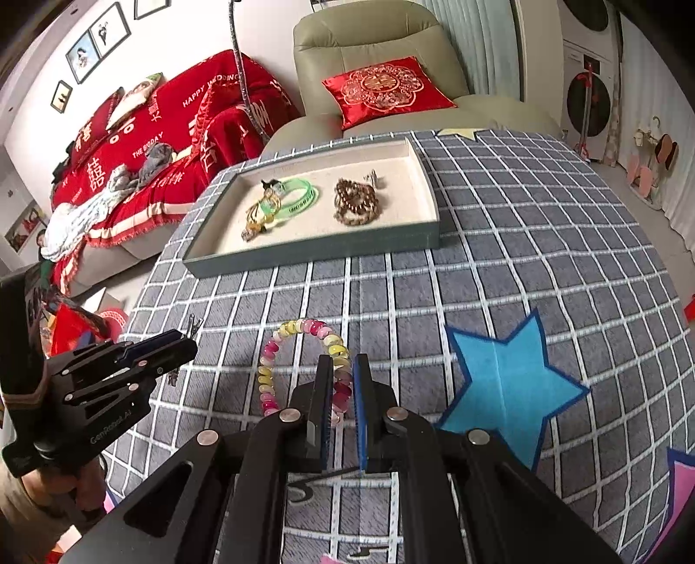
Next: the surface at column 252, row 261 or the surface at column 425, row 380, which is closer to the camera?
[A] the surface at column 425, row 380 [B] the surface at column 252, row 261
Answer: [A] the surface at column 425, row 380
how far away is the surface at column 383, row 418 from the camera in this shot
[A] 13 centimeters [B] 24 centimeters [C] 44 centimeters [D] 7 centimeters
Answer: [D] 7 centimeters
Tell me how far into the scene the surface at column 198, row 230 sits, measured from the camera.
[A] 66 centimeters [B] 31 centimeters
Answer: [B] 31 centimeters
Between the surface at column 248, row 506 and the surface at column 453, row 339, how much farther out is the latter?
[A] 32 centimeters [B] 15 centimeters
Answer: [B] 15 centimeters
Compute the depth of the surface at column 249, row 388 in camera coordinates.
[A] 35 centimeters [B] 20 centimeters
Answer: [B] 20 centimeters
